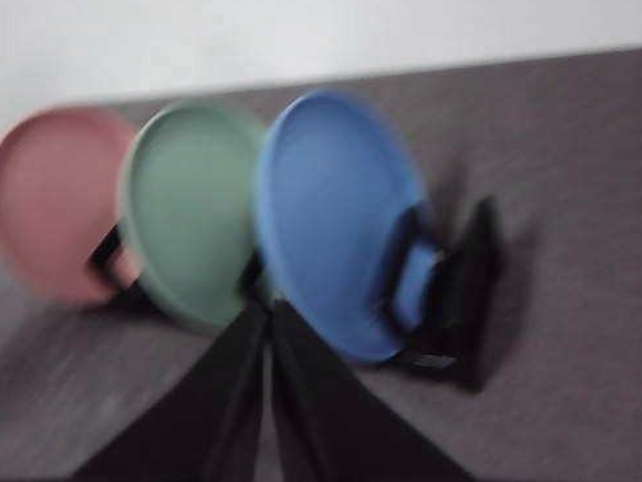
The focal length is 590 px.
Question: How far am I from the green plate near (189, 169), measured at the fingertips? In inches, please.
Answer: 15.0 in

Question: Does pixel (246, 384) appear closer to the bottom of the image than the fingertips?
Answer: yes

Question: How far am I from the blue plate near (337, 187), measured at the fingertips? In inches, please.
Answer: 13.3 in

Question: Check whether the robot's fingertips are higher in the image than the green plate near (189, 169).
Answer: no

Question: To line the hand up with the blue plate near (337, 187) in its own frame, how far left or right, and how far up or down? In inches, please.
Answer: right 2.2 in, then down 3.9 in

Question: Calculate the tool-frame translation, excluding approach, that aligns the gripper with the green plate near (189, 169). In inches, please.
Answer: left 2.5 in, then down 3.9 in

